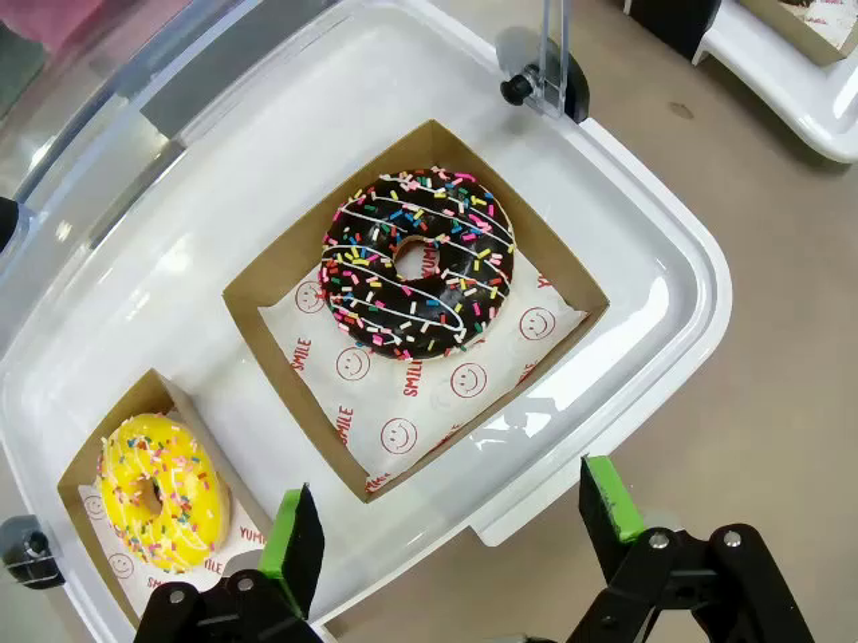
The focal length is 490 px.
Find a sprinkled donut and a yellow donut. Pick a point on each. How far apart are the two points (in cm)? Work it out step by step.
Sprinkled donut: pixel (421, 318), depth ≈ 20.9 cm
Yellow donut: pixel (165, 496), depth ≈ 22.1 cm
Gap in the image plane ≈ 16.5 cm
Depth gap = 22.1 − 20.9 = 1.2 cm
Distance = √(gap in the image plane² + depth gap²) = √(16.5² + 1.2²) = 16.5 cm
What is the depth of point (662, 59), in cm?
25.5
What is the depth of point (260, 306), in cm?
25.2
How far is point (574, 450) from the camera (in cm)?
20.7
